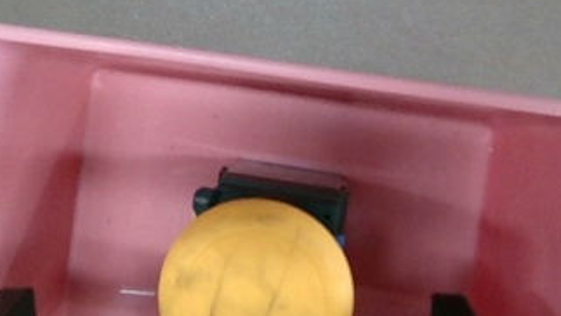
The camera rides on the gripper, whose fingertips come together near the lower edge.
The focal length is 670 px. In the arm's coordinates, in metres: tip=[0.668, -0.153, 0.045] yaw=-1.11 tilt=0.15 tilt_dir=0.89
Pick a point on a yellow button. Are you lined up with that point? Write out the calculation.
Yellow button: pixel (254, 278)
Spot straight below the gripper: (239, 309)
Offset right in the picture ≈ 0.008 m
Offset up in the picture ≈ 0.018 m
Picture right, in the arm's axes = (cos(yaw), sin(yaw)) = (cos(-1.11), sin(-1.11)) = (0.445, -0.896)
Picture up, in the arm's axes = (-sin(yaw), cos(yaw)) = (0.896, 0.445)
Move = offset right × picture right + offset up × picture up = 0.008 × (0.445, -0.896) + 0.018 × (0.896, 0.445) = (0.020, 0.001) m
Goal = tip + move = (0.668, -0.153) + (0.020, 0.001) = (0.688, -0.152) m
Distance to move = √(0.020² + 0.001²) = 0.02002 m
Lined up (within 0.02 m)? 0.02002 ≥ 0.02, so no
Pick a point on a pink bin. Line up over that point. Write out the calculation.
Pink bin: pixel (80, 141)
Spot straight below the gripper: (239, 309)
Offset right in the picture ≈ -0.054 m
Offset up in the picture ≈ 0.038 m
Picture right, in the arm's axes = (cos(yaw), sin(yaw)) = (cos(-1.11), sin(-1.11)) = (0.445, -0.896)
Picture up, in the arm's axes = (-sin(yaw), cos(yaw)) = (0.896, 0.445)
Move = offset right × picture right + offset up × picture up = -0.054 × (0.445, -0.896) + 0.038 × (0.896, 0.445) = (0.010, 0.065) m
Goal = tip + move = (0.668, -0.153) + (0.010, 0.065) = (0.678, -0.088) m
Distance to move = √(0.010² + 0.065²) = 0.066 m
Already lined up (within 0.02 m)? 0.066 ≥ 0.02, so no
